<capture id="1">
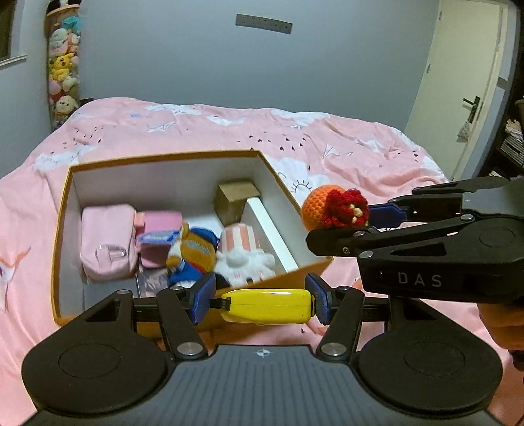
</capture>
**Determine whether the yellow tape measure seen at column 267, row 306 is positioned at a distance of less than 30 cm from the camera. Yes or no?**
yes

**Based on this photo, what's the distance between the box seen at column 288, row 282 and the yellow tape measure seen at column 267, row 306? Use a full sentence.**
The distance from the box seen at column 288, row 282 to the yellow tape measure seen at column 267, row 306 is 12.9 cm.

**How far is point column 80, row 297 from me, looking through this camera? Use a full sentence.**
Point column 80, row 297 has a depth from the camera of 21.3 cm.

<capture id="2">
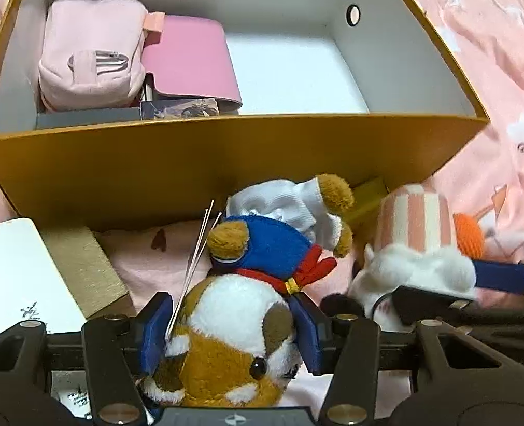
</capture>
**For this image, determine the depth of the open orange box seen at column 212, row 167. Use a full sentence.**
The camera's distance to the open orange box seen at column 212, row 167 comes out to 19.2 cm.

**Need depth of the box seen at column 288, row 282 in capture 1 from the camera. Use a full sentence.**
In camera coordinates, the box seen at column 288, row 282 in capture 1 has a depth of 24.9 cm.

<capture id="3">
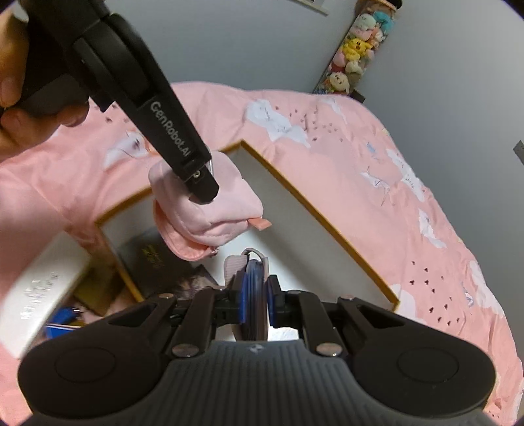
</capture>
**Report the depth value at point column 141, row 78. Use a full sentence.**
Seen from the camera, point column 141, row 78 lies at a depth of 6.1 cm.

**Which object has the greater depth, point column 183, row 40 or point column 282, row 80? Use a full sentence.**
Of point column 183, row 40 and point column 282, row 80, the one farther from the camera is point column 282, row 80.

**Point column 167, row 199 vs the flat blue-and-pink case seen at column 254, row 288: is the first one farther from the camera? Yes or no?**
yes

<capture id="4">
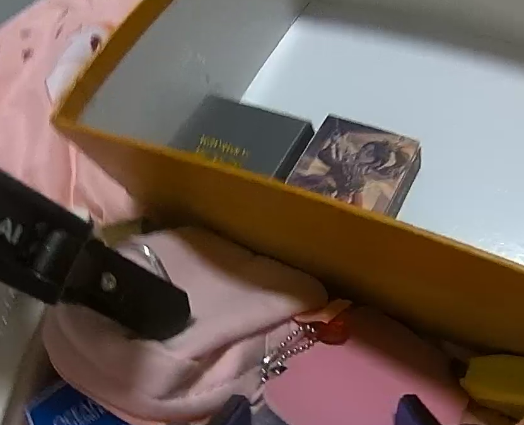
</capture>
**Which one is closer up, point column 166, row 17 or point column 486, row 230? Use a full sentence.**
Of point column 166, row 17 and point column 486, row 230, the shallower in depth is point column 486, row 230.

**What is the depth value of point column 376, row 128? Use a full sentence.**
Point column 376, row 128 has a depth from the camera of 22.0 cm.

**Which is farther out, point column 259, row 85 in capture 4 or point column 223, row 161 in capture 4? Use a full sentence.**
Depth comparison of point column 259, row 85 in capture 4 and point column 223, row 161 in capture 4: the farther is point column 259, row 85 in capture 4.

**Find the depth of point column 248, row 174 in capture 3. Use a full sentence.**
Along the camera's viewing axis, point column 248, row 174 in capture 3 is 28.5 cm out.

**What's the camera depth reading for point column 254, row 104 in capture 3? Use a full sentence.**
The camera is separated from point column 254, row 104 in capture 3 by 53.5 cm.

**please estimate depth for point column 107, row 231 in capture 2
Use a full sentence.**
Along the camera's viewing axis, point column 107, row 231 in capture 2 is 22.3 cm out.

